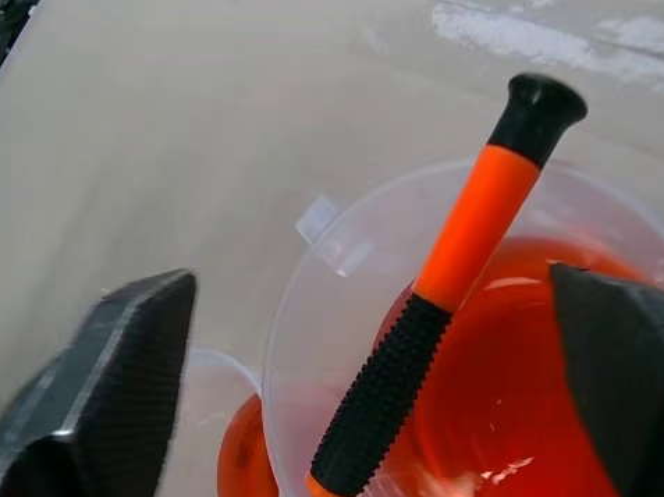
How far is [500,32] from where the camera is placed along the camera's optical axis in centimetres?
23.7

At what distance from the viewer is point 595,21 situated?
0.215 m

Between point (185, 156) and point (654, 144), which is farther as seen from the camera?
point (185, 156)

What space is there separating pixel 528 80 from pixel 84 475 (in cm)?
10.2

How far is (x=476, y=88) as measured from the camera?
0.235 meters

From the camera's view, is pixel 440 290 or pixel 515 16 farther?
pixel 515 16

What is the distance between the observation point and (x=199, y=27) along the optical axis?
1.197 ft

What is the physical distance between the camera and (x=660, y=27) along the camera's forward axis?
0.201 m

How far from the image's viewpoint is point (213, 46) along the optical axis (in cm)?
34.9

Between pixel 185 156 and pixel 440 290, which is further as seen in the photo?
pixel 185 156

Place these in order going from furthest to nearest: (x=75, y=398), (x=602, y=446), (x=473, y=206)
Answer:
(x=473, y=206) > (x=602, y=446) > (x=75, y=398)

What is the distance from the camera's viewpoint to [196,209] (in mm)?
314

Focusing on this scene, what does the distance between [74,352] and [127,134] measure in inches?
13.55

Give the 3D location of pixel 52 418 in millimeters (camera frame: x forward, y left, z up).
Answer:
(59, 31, -19)

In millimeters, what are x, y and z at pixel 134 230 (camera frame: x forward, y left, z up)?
(346, 126, 12)

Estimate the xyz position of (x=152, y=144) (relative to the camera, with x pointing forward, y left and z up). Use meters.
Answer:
(0.360, 0.119, 0.069)

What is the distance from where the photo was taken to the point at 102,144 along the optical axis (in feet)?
1.299

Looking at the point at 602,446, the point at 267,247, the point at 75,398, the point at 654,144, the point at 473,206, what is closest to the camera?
the point at 75,398

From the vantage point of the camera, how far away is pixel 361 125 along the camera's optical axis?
0.860 feet

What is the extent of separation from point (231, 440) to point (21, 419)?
150 millimetres

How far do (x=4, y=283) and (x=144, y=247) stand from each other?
166 millimetres

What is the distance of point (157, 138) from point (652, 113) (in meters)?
0.281

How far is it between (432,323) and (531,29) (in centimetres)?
16.7
